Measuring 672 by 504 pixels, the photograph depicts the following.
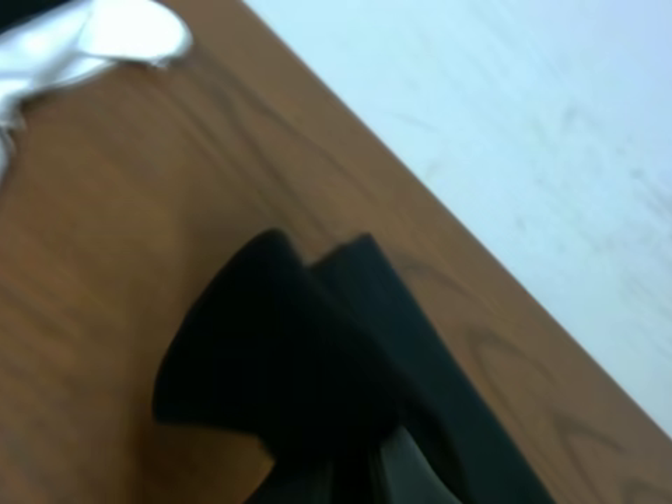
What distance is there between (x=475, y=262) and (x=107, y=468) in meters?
0.33

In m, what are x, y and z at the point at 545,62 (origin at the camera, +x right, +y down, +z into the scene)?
(0.152, -0.138, 0.324)

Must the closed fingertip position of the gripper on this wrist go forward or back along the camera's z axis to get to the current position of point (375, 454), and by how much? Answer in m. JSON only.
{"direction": "back", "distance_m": 0.030}

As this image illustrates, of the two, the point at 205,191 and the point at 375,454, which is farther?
the point at 205,191

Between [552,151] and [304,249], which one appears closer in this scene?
[304,249]

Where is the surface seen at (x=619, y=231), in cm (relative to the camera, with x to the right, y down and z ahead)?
(23.6, -1.7, 36.8)

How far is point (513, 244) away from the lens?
421 millimetres

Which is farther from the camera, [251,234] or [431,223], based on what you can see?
[431,223]

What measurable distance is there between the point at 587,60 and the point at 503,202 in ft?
0.43

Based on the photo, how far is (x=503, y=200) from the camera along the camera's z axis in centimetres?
40.2

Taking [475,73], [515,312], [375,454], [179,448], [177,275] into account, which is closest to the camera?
[375,454]

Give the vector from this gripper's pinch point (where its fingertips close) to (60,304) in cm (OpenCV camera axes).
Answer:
(-13.4, -0.9, 12.6)

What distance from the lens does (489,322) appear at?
390mm

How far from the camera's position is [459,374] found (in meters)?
0.34

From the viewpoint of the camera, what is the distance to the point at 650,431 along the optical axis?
1.486ft

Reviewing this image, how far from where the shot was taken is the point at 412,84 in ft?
1.25

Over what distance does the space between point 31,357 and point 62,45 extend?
17.4cm

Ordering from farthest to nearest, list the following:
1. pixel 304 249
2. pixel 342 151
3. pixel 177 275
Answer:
pixel 342 151 → pixel 304 249 → pixel 177 275

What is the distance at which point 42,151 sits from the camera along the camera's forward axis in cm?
24.9

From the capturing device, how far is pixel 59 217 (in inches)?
9.40

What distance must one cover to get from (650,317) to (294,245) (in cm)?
32.9

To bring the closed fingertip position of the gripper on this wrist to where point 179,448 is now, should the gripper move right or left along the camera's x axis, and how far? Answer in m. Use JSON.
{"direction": "left", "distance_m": 0.077}

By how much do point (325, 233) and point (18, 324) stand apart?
191mm

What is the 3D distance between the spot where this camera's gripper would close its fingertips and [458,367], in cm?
27.3

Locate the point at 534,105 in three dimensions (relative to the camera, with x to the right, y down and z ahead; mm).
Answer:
(153, -113, 344)

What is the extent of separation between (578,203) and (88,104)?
1.203 ft

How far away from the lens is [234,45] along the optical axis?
0.37 m
